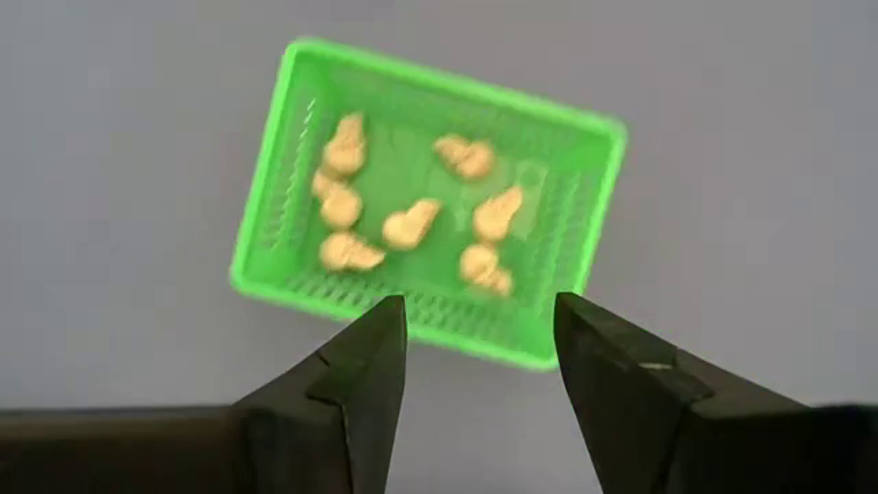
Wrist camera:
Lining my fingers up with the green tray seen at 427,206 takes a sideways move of 0.6 in to the left.
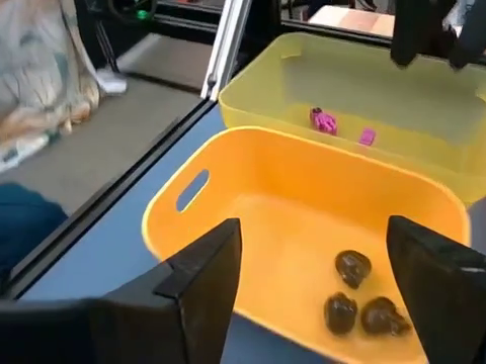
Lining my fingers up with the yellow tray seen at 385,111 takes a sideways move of 3.4 in to the right.
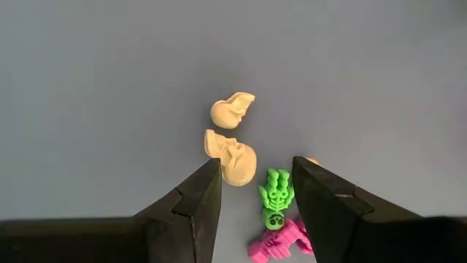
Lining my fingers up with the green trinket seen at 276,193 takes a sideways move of 0.6 in to the right.
